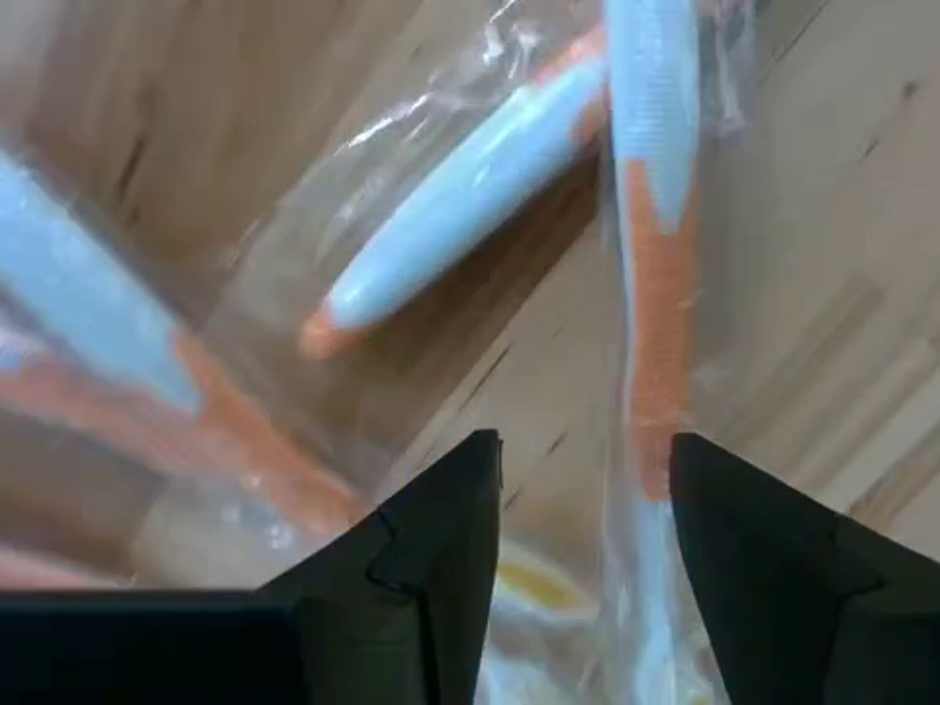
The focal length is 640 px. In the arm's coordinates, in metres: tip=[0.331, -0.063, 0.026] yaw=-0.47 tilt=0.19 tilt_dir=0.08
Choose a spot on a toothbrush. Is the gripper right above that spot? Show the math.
Toothbrush: at (523, 145)
Where the gripper would land: (561, 432)
Error right in the image ≈ -0.008 m
Error up in the image ≈ 0.054 m
Image right, in the arm's axes = (cos(yaw), sin(yaw)) = (cos(-0.47), sin(-0.47)) = (0.892, -0.453)
Image up, in the arm's axes = (-sin(yaw), cos(yaw)) = (0.453, 0.892)
Move = error right × image right + error up × image up = -0.008 × (0.892, -0.453) + 0.054 × (0.453, 0.892) = (0.017, 0.052) m
Goal = tip + move = (0.331, -0.063) + (0.017, 0.052) = (0.348, -0.011) m
Length of the move = √(0.017² + 0.052²) = 0.055 m
Lined up (within 0.02 m)? 0.055 ≥ 0.02, so no
